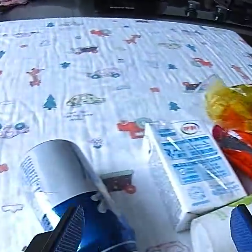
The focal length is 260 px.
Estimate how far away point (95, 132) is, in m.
0.298
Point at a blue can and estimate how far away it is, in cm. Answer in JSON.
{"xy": [105, 231], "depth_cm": 15.7}
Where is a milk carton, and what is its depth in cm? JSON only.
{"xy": [189, 169], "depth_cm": 23.2}
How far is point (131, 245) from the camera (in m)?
0.163
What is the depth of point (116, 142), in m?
0.294
